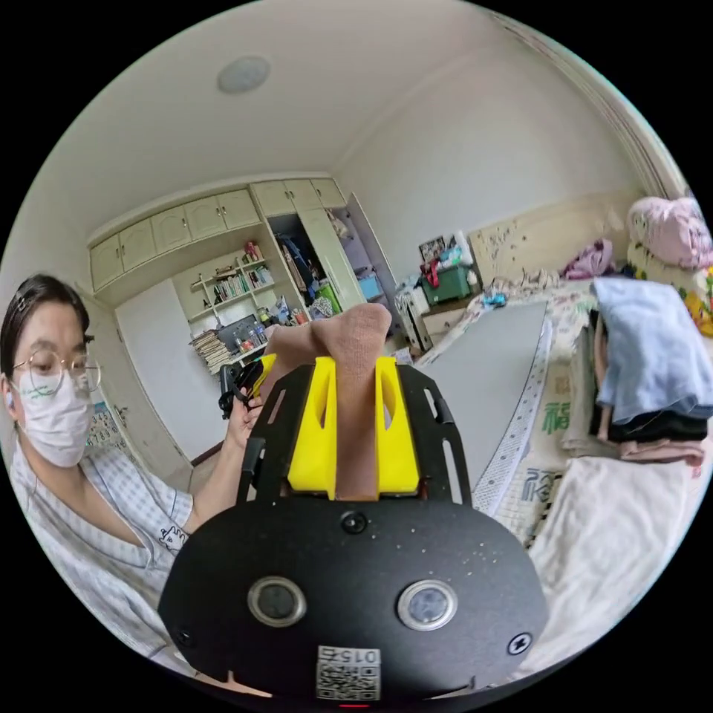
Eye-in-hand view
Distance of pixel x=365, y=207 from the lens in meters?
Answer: ~2.71 m
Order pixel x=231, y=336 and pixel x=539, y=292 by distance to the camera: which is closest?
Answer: pixel x=539, y=292
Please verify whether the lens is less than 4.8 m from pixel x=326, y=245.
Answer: yes
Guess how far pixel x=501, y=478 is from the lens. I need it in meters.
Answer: ~0.32 m
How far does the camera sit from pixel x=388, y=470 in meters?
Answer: ~0.06 m
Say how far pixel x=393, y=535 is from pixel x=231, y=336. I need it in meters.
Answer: ~2.88 m
